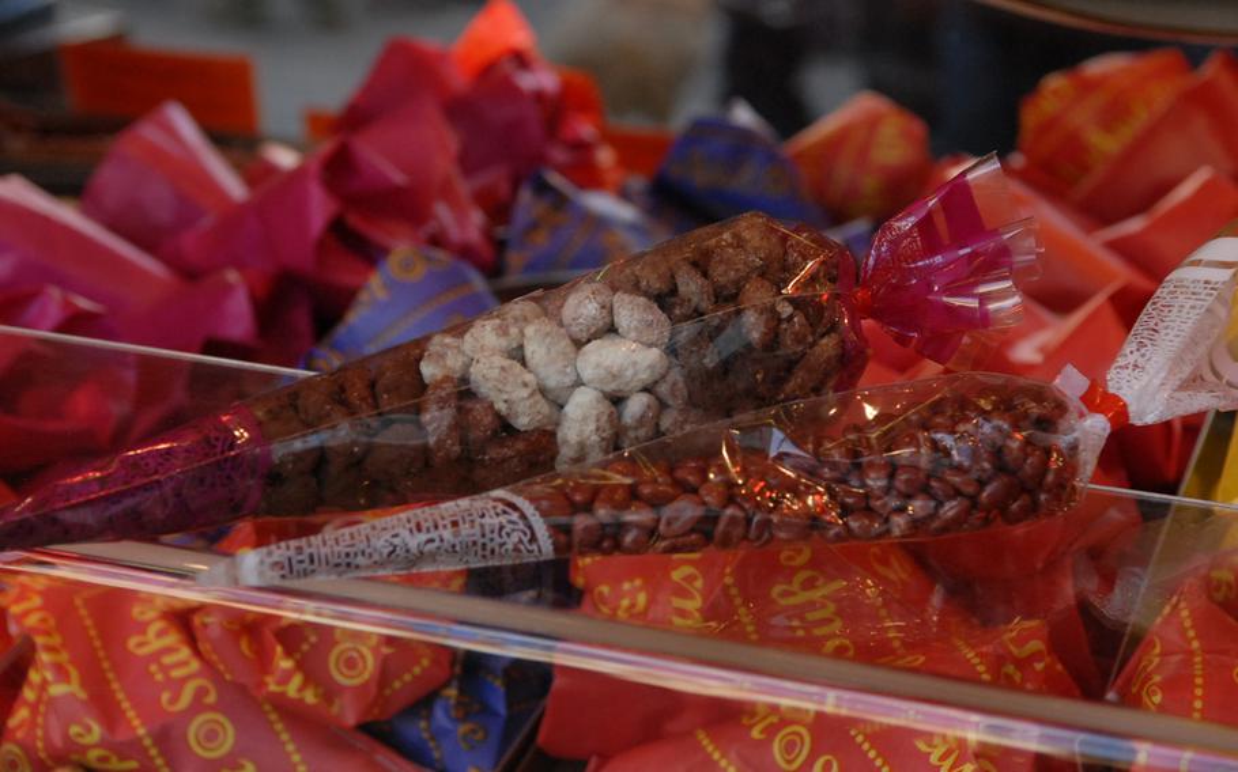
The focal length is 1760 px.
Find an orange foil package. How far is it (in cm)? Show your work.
Position in the image: (1094, 113)
Edge pixels: (1027, 161), (1181, 53)
Span in pixels = √((1181 − 1027)² + (161 − 53)²) = 188 px
Real span ≈ 8.5 cm
Depth = focal length × real span / span in pixels = 1760 × 8.5 / 188 = 79.6 cm
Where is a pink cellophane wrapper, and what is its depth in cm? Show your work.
Position in the image: (950, 264)
Edge pixels: (895, 337), (1007, 185)
Span in pixels = √((1007 − 895)² + (337 − 185)²) = 189 px
Real span ≈ 5.0 cm
Depth = focal length × real span / span in pixels = 1760 × 5.0 / 189 = 46.6 cm
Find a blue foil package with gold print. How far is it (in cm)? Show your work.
Position in the image: (404, 305)
Edge pixels: (308, 358), (475, 269)
Span in pixels = √((475 − 308)² + (358 − 269)²) = 189 px
Real span ≈ 6.6 cm
Depth = focal length × real span / span in pixels = 1760 × 6.6 / 189 = 61.5 cm
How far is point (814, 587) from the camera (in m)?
0.45
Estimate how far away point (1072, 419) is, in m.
0.44
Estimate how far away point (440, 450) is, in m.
0.45
